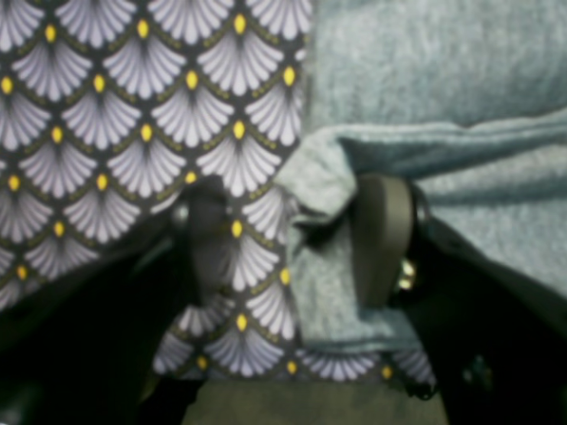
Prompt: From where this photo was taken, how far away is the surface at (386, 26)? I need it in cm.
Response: The estimated depth of the surface at (386, 26) from the camera is 11.3 cm.

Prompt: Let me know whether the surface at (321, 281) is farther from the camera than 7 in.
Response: No.

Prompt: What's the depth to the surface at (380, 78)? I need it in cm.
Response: Measured from the camera, the surface at (380, 78) is 11.3 cm away.

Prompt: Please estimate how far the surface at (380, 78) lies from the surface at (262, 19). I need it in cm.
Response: Taking depth into account, the surface at (380, 78) and the surface at (262, 19) are 5.1 cm apart.

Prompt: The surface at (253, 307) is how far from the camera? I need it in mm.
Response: Seen from the camera, the surface at (253, 307) lies at a depth of 137 mm.

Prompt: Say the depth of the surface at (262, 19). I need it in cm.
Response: The surface at (262, 19) appears at a camera distance of 12.4 cm.

